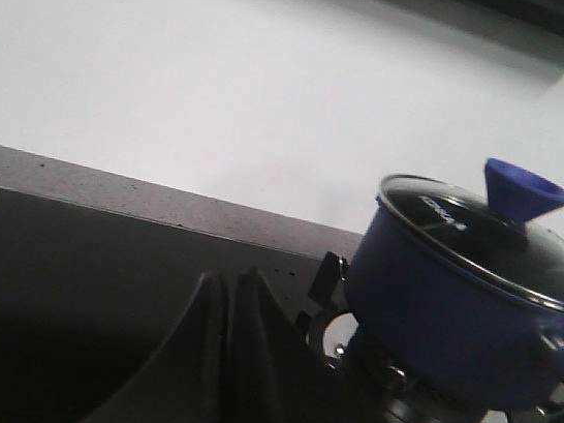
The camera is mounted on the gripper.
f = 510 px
> How far must I translate sideways so my jaws align with the blue knob in centimetres?
18.5 to the right
> Forward distance along the approach axis, fingertips to the blue knob in centimetres? Leave out the unit.
19.9
